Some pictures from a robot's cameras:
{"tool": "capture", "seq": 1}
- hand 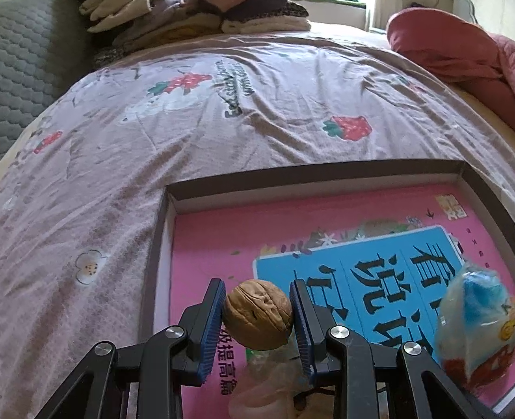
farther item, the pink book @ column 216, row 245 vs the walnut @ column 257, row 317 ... The pink book
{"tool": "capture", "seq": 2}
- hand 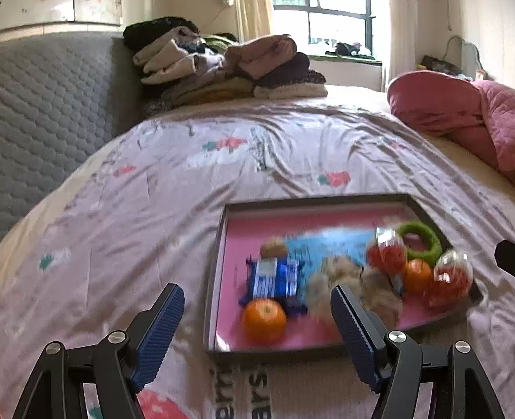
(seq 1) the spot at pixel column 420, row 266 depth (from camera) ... 15 cm
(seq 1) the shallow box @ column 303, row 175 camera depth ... 19 cm
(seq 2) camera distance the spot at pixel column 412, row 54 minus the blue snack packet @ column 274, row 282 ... 180 cm
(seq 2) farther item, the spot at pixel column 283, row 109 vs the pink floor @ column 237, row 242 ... The spot at pixel column 283, row 109
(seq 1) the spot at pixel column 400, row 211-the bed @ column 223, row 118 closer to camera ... The spot at pixel column 400, row 211
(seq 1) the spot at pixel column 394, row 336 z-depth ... 12 cm
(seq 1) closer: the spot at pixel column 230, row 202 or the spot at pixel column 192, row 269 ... The spot at pixel column 192, row 269
